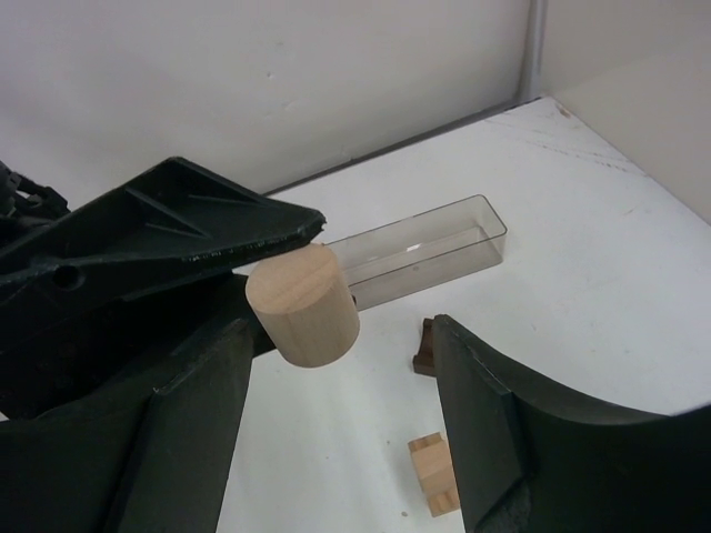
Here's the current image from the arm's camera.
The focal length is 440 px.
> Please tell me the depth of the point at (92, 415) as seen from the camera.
~7.0 centimetres.
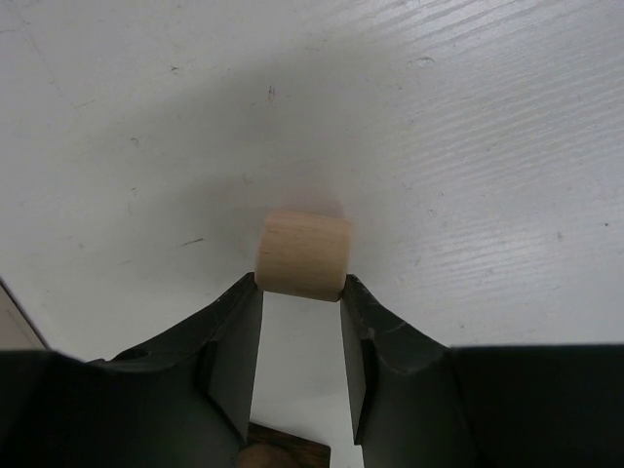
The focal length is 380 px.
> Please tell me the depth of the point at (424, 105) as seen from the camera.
~12.4 centimetres.
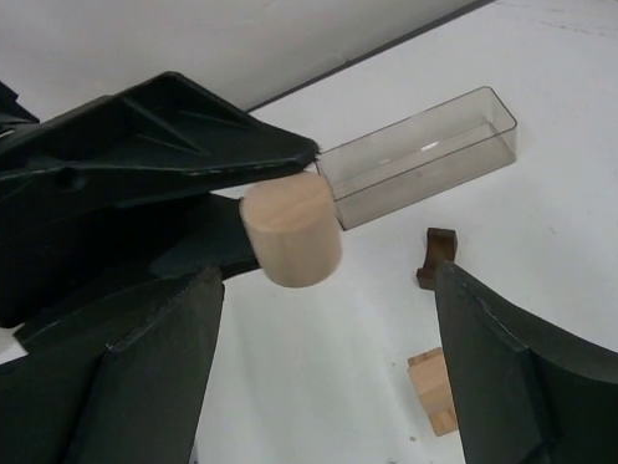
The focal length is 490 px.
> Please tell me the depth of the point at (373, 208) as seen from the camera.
~59.0 centimetres.
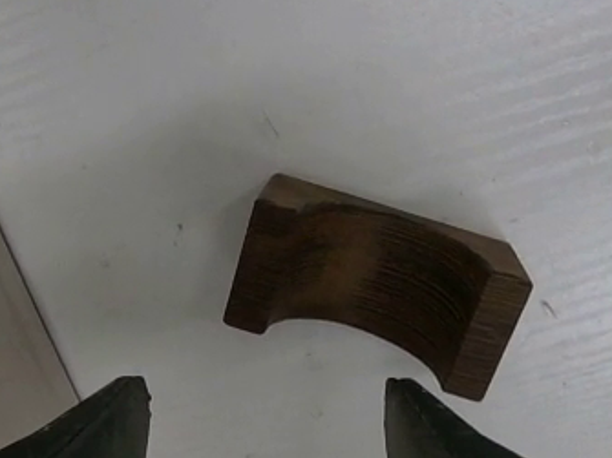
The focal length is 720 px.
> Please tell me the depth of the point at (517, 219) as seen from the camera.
~17.2 centimetres.
